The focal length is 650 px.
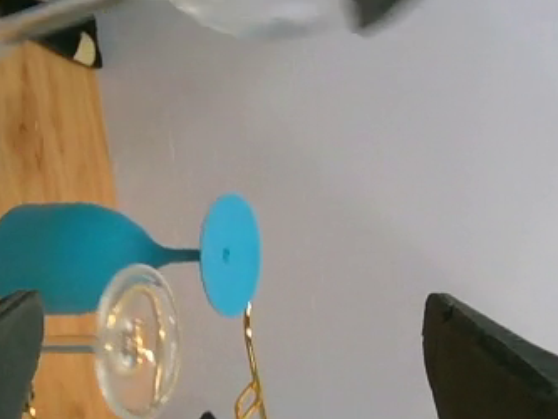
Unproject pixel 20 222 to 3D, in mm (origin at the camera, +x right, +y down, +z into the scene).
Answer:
(-174, 9, 432)

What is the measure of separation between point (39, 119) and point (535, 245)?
52.4 centimetres

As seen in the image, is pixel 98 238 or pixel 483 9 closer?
pixel 98 238

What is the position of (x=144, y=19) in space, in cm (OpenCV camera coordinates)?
(-15.4, -21.7, 74.5)

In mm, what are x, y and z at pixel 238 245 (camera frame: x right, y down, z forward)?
(-25, 23, 408)

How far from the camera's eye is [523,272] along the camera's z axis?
68.3 centimetres

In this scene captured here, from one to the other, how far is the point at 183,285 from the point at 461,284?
0.327 meters

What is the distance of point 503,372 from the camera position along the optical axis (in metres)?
0.103

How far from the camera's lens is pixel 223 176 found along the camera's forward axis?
29.70 inches

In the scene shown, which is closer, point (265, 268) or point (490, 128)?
point (490, 128)

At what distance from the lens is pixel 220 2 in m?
0.211

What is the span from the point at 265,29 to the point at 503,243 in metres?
0.531

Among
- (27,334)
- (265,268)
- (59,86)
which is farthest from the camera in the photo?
(265,268)

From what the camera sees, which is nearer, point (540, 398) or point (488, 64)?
point (540, 398)

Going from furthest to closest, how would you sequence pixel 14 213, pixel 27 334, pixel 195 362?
pixel 195 362
pixel 14 213
pixel 27 334

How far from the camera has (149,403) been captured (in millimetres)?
295

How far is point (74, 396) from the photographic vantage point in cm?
68.5

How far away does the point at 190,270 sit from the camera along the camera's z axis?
789 millimetres

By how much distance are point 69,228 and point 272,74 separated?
0.360 metres

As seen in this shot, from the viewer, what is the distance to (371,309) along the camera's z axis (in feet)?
2.413

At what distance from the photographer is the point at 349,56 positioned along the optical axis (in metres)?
0.690

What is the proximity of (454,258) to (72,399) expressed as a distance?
434 mm
